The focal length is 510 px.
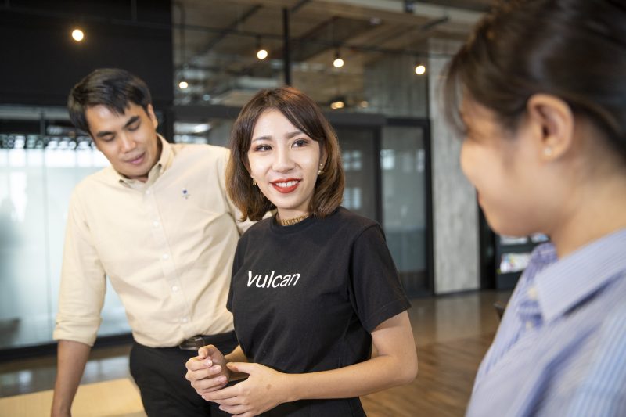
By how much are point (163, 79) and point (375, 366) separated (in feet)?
17.4

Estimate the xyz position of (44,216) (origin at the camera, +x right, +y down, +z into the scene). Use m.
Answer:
(-2.87, 0.08, 5.48)

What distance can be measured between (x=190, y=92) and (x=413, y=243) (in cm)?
394

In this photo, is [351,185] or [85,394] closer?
[85,394]

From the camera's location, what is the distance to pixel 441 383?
4246mm

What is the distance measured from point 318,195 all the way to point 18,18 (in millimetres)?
5199

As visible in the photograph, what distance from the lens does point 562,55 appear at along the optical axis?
0.58 meters

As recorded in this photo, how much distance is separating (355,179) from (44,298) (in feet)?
13.6

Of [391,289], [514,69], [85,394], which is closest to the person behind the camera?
[514,69]

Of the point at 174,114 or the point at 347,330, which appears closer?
the point at 347,330

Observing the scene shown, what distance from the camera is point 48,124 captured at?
5.49 m

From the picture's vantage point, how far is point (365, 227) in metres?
1.24

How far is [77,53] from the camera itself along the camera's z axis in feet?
17.8

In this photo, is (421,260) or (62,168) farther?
(421,260)

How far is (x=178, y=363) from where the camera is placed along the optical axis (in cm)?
176

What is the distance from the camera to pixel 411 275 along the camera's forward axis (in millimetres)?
7844

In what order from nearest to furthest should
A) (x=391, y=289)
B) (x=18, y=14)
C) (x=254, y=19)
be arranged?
(x=391, y=289), (x=18, y=14), (x=254, y=19)

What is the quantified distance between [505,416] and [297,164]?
2.75ft

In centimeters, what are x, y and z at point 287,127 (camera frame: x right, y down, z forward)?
(-7, -21, 131)

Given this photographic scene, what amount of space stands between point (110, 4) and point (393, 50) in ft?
12.9

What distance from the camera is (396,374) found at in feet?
3.87

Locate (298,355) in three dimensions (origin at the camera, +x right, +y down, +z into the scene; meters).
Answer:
(-0.03, 0.35, 1.22)

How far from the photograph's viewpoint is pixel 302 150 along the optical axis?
133 cm
